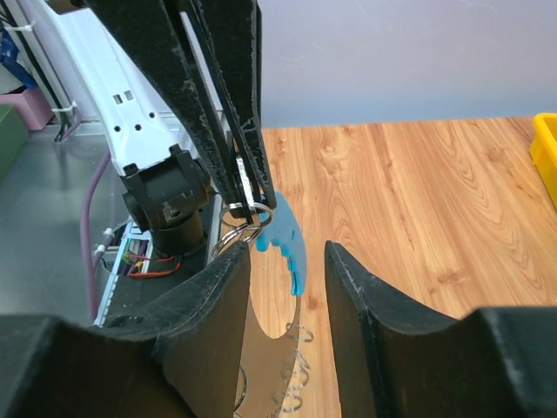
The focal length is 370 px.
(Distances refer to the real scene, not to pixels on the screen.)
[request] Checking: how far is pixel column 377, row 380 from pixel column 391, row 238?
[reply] My estimate is 17.6 inches.
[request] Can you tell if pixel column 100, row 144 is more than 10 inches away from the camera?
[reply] Yes
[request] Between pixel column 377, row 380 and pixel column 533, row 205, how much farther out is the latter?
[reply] Close to 17.8 inches.
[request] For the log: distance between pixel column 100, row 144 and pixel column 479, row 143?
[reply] Best guess: 25.4 inches.
